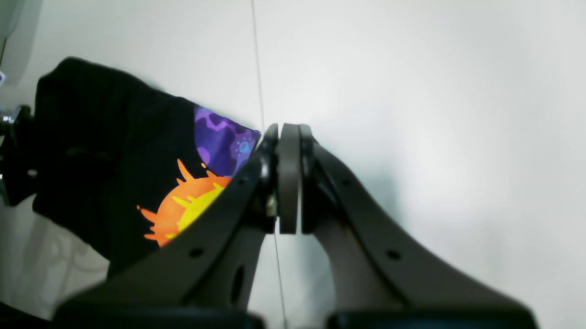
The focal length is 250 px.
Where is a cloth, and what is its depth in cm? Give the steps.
Position in the image: (143, 154)
Edges: (88, 243), (157, 90)
Size in the image = √((157 − 88)² + (243 − 90)²) = 168 px
Real size ≈ 19.9 cm
Depth = focal length × real size ÷ size in the image = 250 × 19.9 ÷ 168 = 29.6 cm
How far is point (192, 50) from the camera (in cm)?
28.0
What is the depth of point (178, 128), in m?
0.262
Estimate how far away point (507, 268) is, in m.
0.164
